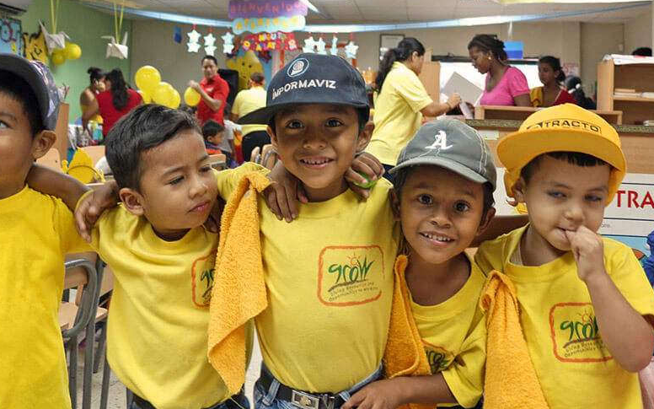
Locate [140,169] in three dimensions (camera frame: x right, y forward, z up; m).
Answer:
(-0.39, 1.21, 0.07)

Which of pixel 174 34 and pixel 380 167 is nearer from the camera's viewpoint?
pixel 380 167

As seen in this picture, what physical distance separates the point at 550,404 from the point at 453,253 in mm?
328

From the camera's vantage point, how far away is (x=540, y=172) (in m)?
1.11

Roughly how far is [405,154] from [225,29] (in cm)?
1135

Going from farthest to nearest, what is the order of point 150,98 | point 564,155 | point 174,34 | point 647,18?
point 174,34 → point 647,18 → point 150,98 → point 564,155

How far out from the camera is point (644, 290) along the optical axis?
3.42 ft

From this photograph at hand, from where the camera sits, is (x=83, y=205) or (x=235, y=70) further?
(x=235, y=70)

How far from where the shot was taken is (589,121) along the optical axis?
107 centimetres

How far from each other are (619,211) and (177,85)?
1102cm

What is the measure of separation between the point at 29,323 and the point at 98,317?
1.01 metres

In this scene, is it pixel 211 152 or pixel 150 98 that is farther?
pixel 150 98

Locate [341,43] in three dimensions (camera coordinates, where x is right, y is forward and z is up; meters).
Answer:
(0.27, 10.53, 2.95)

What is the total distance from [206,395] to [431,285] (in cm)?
53

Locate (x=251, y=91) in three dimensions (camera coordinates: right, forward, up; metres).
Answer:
(-0.81, 6.14, 1.21)

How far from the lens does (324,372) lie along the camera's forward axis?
1.17 metres

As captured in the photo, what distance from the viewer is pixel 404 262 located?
1199mm

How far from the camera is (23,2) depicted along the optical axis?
7568 mm

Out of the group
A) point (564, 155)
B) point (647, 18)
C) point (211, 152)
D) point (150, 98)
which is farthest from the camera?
point (647, 18)

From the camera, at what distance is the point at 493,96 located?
13.7 feet

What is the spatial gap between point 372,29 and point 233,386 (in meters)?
9.87

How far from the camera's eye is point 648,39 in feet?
32.3

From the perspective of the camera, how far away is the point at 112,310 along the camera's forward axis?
1.28 metres
